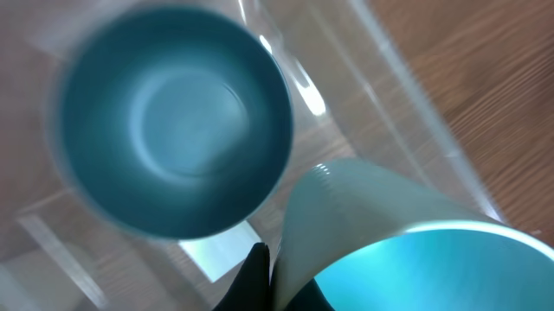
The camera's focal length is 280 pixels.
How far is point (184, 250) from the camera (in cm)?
30.2
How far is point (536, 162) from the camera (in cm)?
32.2
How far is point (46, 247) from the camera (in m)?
0.294
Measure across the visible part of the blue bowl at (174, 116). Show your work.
True size ≈ 16.7 cm
Edges: (63, 88), (289, 155)
Size in pixels = sqrt((289 - 63)^2 + (155 - 88)^2) = 236 px
